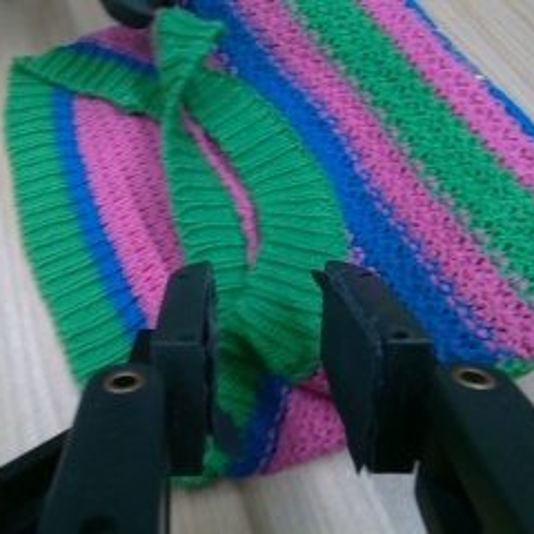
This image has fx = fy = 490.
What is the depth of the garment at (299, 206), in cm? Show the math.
Actual size ~ 13.5 cm
Opposite edges: (50, 305), (523, 118)
Size in the image = sqrt((523 - 50)**2 + (305 - 118)**2) = 509 px
Depth = focal length * actual size / size in the image = 490 * 13.5 / 509 = 13.0 cm
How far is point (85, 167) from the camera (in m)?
0.157
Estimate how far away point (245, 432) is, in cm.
10.4
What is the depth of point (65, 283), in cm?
13.8
